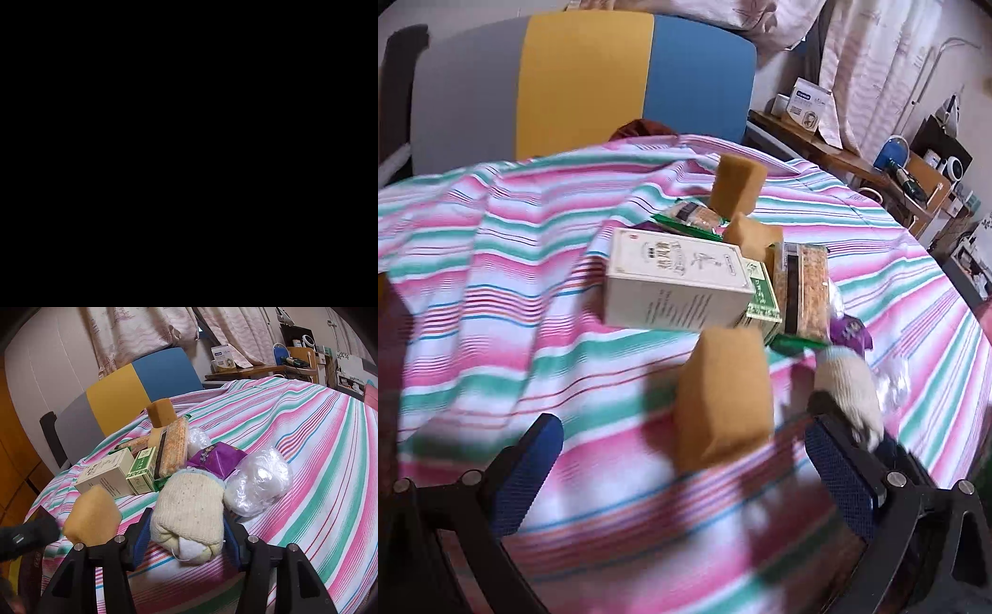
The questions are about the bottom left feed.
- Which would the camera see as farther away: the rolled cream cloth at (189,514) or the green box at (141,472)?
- the green box
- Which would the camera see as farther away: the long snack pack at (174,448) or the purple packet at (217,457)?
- the long snack pack
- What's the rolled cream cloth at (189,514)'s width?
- 4.9 centimeters
